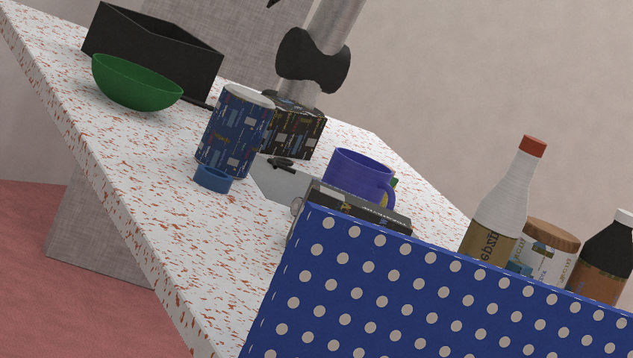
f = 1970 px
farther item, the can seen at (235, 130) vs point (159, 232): The can seen at (235, 130).
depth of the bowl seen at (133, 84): 2.70 m.
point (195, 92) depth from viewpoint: 3.01 m.
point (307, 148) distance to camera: 2.92 m.
